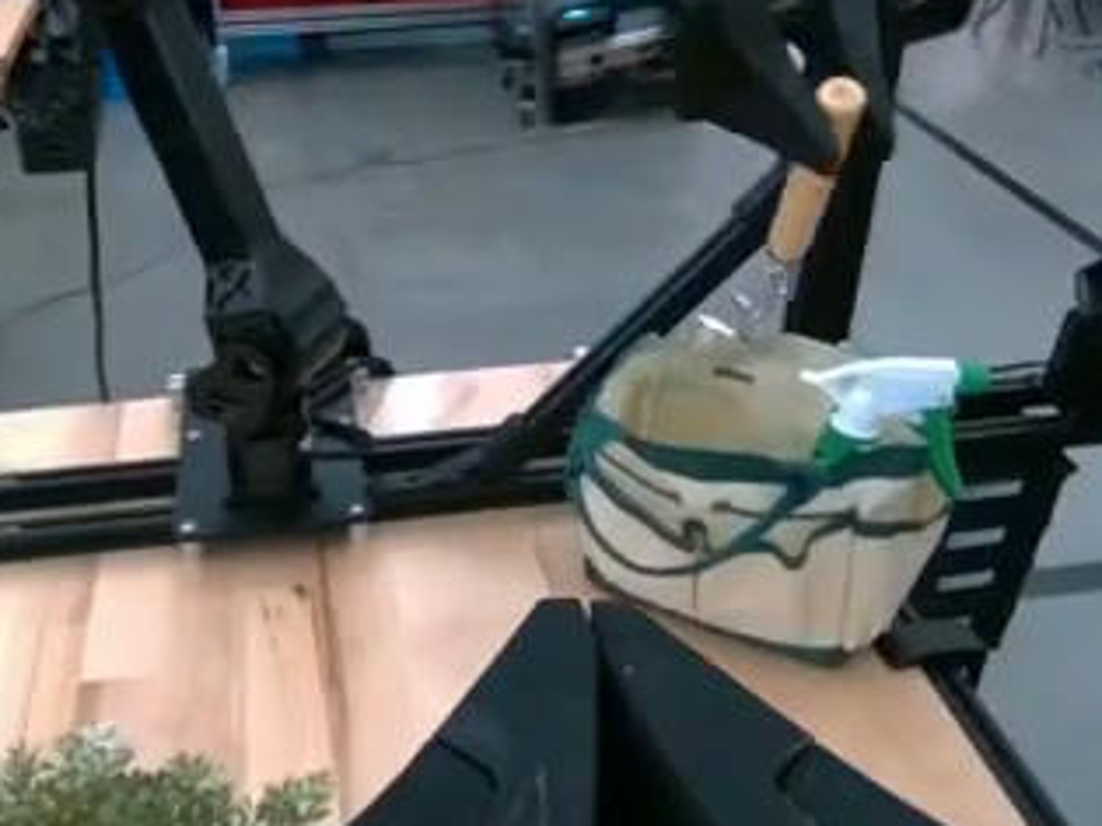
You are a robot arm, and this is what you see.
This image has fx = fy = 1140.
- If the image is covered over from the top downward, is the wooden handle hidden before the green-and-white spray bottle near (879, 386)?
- Yes.
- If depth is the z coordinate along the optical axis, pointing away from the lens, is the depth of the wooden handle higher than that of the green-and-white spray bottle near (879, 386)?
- No.
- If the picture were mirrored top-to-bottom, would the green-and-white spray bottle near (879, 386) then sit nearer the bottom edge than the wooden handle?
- No.
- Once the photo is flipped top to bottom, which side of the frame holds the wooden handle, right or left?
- Right.
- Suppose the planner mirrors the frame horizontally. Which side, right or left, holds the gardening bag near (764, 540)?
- Left.
